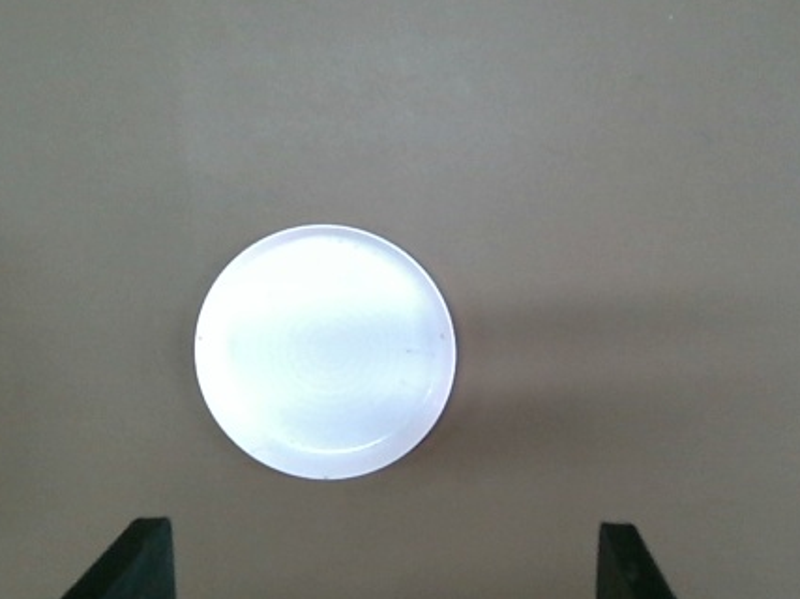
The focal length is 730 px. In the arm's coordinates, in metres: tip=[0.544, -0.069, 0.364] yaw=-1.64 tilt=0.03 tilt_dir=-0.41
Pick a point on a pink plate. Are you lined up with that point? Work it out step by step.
Pink plate: pixel (325, 352)
Going straight down, the gripper lands at: (417, 314)
Error right in the picture ≈ -0.068 m
Error up in the picture ≈ -0.028 m
Picture right, in the arm's axes = (cos(yaw), sin(yaw)) = (cos(-1.64), sin(-1.64)) = (-0.069, -0.998)
Picture up, in the arm's axes = (-sin(yaw), cos(yaw)) = (0.998, -0.069)
Move = error right * picture right + error up * picture up = -0.068 * (-0.069, -0.998) + (-0.028) * (0.998, -0.069) = (-0.023, 0.070) m
Goal = tip + move = (0.544, -0.069) + (-0.023, 0.070) = (0.521, 0.001) m
Distance to move = sqrt((-0.023)^2 + 0.070^2) = 0.074 m
Lined up (within 0.02 m)? 0.074 >= 0.02, so no
